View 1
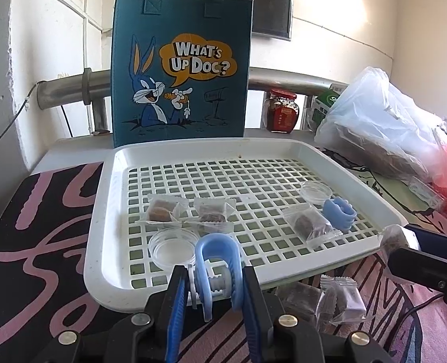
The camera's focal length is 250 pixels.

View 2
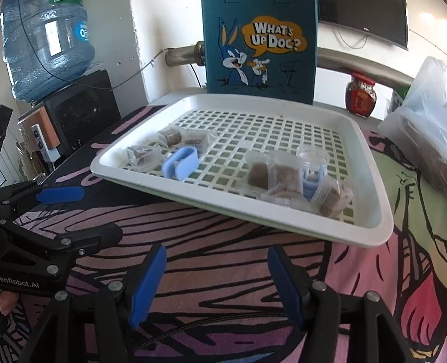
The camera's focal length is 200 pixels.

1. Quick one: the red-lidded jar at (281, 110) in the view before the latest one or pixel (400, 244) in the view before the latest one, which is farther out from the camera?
red-lidded jar at (281, 110) in the view before the latest one
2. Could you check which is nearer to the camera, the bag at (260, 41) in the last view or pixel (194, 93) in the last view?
bag at (260, 41) in the last view
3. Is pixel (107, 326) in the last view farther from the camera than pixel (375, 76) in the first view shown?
No.
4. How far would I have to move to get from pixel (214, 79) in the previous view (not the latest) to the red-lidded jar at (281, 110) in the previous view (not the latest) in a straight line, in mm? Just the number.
187
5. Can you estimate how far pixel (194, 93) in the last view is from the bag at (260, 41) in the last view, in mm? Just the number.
227
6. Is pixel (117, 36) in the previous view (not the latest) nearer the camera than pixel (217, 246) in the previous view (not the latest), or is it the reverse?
pixel (217, 246) in the previous view (not the latest)
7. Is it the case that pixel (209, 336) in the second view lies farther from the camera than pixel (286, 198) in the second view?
No.
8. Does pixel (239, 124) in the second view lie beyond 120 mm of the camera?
Yes.
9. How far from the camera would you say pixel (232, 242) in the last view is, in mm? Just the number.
155
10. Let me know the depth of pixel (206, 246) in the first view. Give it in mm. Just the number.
119
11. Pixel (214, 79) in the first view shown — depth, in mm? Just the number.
438
